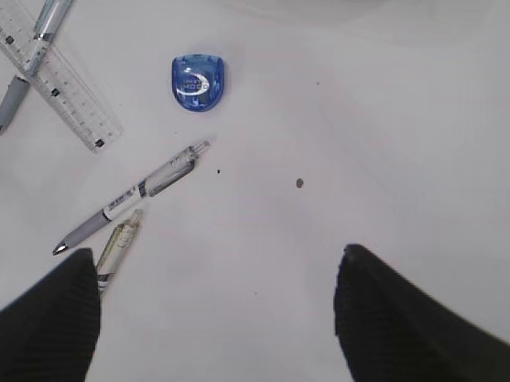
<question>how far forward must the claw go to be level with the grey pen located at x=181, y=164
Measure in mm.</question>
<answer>203 millimetres.</answer>
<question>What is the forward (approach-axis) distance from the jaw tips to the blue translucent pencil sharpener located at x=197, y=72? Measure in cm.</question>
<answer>21.3 centimetres.</answer>
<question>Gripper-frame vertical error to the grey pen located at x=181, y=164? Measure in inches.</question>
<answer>Down: 2.5 inches.</answer>
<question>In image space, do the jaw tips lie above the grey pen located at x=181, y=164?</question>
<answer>No.</answer>
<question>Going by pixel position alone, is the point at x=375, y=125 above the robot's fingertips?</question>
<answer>Yes.</answer>
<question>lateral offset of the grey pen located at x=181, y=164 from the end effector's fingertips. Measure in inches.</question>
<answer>Left: 0.8 inches.</answer>
